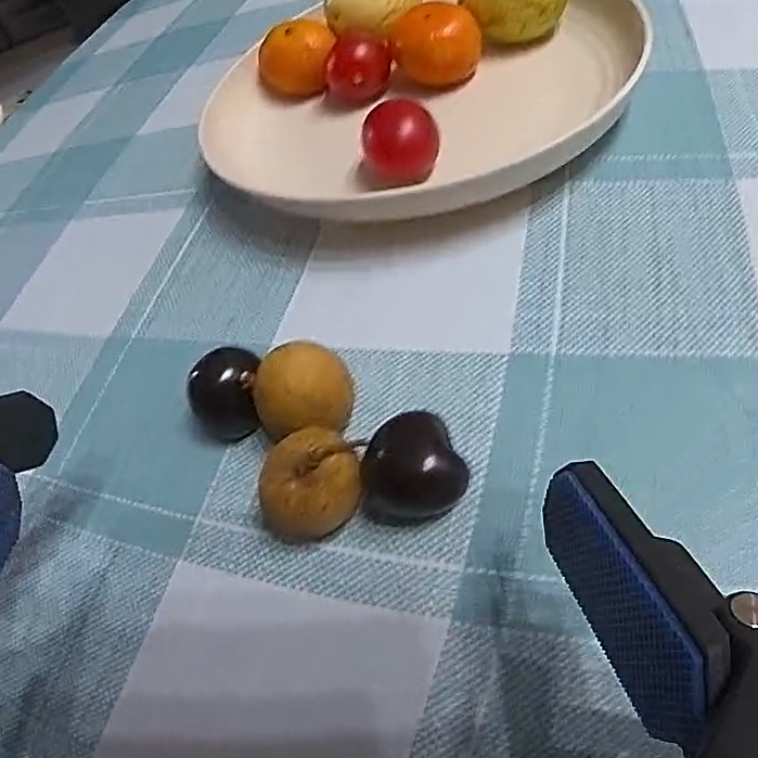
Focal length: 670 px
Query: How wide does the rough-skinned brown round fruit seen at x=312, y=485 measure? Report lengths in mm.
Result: 24 millimeters.
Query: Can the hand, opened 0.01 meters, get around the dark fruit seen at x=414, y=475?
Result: Nope.
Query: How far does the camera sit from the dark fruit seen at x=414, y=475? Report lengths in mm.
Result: 143 millimeters.
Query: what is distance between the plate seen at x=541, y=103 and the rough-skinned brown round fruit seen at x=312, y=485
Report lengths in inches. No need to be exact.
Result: 7 inches.
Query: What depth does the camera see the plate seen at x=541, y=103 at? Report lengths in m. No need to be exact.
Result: 0.24 meters.
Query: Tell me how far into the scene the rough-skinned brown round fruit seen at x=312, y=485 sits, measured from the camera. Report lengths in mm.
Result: 148 millimeters.
